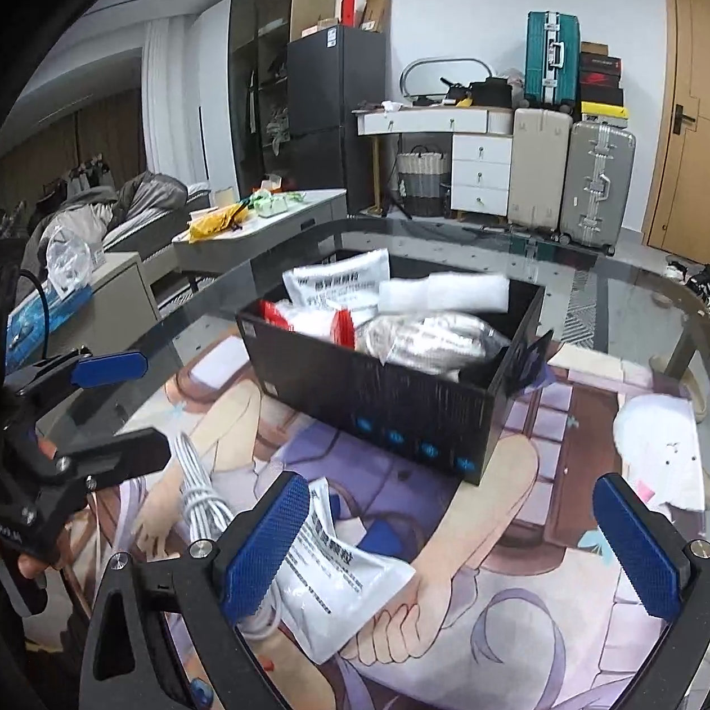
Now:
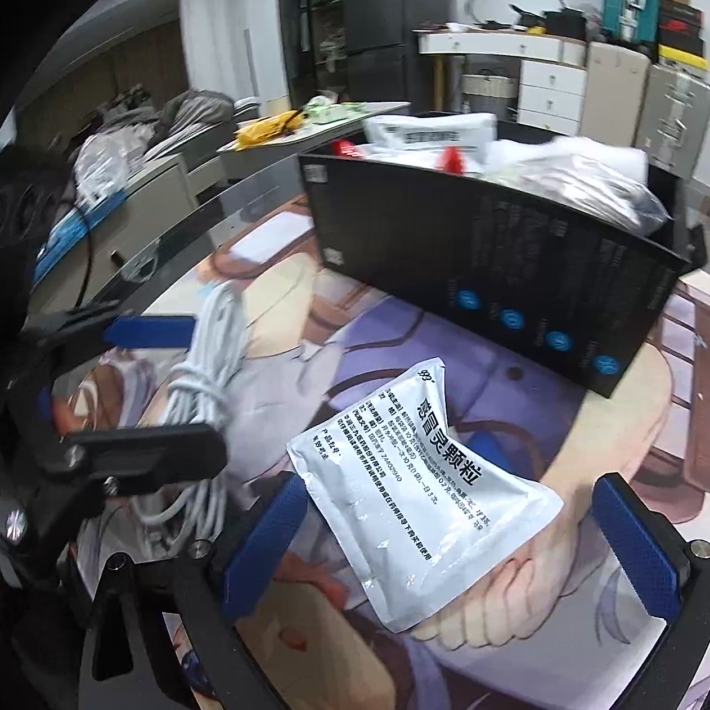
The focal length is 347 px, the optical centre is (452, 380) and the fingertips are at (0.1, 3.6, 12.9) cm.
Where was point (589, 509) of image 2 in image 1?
[459, 569]
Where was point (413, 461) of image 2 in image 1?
[314, 551]
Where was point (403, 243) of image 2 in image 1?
[315, 386]
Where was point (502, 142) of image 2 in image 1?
[391, 283]
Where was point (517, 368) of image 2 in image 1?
[406, 471]
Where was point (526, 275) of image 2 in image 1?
[395, 409]
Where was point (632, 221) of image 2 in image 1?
[472, 355]
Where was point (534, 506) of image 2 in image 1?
[390, 575]
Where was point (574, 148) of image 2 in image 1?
[439, 288]
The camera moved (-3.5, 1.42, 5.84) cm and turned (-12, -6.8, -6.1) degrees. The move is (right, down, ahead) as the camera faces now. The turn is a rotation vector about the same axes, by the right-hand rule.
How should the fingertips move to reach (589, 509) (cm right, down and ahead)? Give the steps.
In image 1: (459, 569)
Lens distortion: too large to triangulate
Estimated depth ≈ 11.3 cm
Right of the camera ≈ 5.0 cm
Down from the camera ≈ 4.7 cm
Offset = (right, down, depth) - fingertips = (5.0, 4.7, 11.3) - (0.1, 3.6, 12.9) = (4.9, 1.1, -1.6) cm
If I closed now, would that point be between the fingertips? maybe
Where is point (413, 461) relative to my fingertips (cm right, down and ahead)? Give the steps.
In image 1: (314, 551)
Lens distortion: too large to triangulate
Estimated depth ≈ 11.4 cm
Right of the camera = (x - centre x) · depth / focal length = (413 - 452) · 11.4 / 347 = -1.3 cm
Down from the camera = (y - centre y) · depth / focal length = (461 - 380) · 11.4 / 347 = 2.7 cm
Offset = (right, down, depth) - fingertips = (-1.3, 2.7, 11.4) - (0.1, 3.6, 12.9) = (-1.4, -0.9, -1.5) cm
If I closed now, would that point be between the fingertips? maybe
